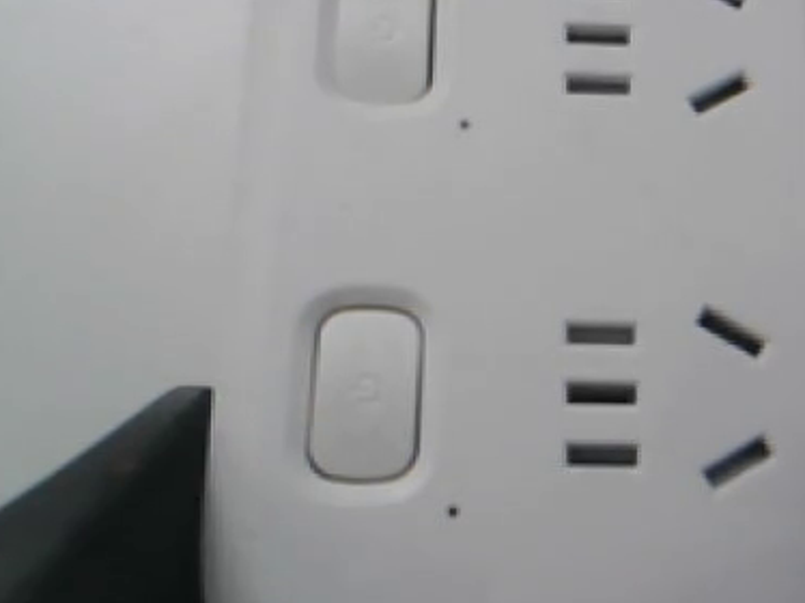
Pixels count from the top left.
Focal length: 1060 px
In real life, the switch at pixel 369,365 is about 1.7 cm long.
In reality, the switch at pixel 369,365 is 1.0 cm wide.
